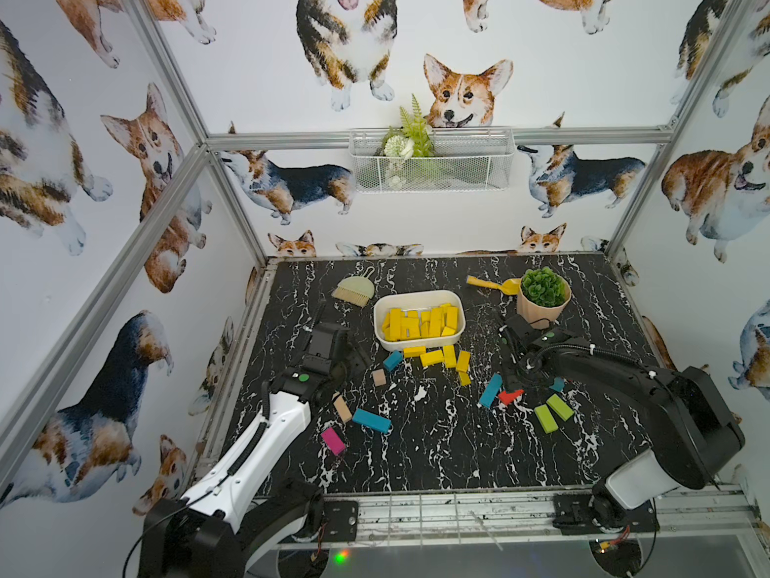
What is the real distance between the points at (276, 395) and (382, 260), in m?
0.741
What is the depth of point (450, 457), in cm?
83.7
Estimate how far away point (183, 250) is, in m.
0.856
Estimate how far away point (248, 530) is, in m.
0.504
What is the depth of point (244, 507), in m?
0.443
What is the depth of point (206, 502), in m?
0.416
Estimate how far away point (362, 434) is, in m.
0.873
